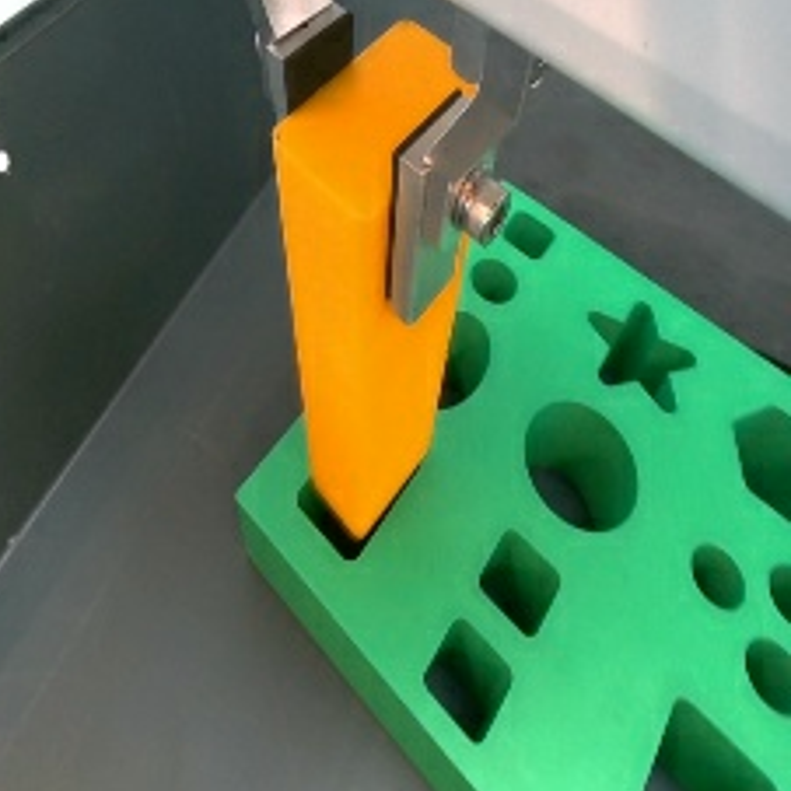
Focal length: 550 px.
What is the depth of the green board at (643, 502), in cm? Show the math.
Real span: about 23.6 cm
Opposite edges: (406, 751), (771, 369)
Span in the image = sqrt((771 - 406)^2 + (751 - 369)^2) = 528 px
Depth = focal length * real span / span in the image = 550 * 23.6 / 528 = 24.6 cm
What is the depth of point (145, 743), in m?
0.24
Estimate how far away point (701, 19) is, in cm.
6.4
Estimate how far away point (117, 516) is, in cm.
28.8
